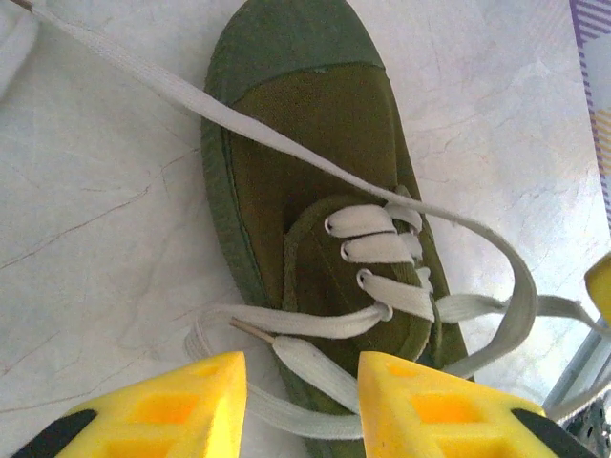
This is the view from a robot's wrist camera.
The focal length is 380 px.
Could you tell me how far apart the surface at (458, 197) and the surface at (541, 196) really are, in metres? Answer in a sentence.
The distance separating the surface at (458, 197) and the surface at (541, 196) is roughly 0.141 m.
Is it the surface at (541, 196) or the surface at (77, 419) that's farther from the camera? Answer in a sentence.
Checking the surface at (541, 196) against the surface at (77, 419), the farther from the camera turns out to be the surface at (541, 196).
closer one? the surface at (565, 353) / the surface at (357, 202)
Answer in a sentence.
In this photo, of the surface at (565, 353) and the surface at (357, 202), the one closer to the camera is the surface at (357, 202).
Which one is closer up, the surface at (458, 197) or the surface at (173, 221)? Answer in a sentence.
Between the surface at (458, 197) and the surface at (173, 221), the lens is nearest to the surface at (173, 221).
Range to the surface at (272, 317), in metres? Answer in a sentence.
Seen from the camera, the surface at (272, 317) lies at a depth of 0.130 m.
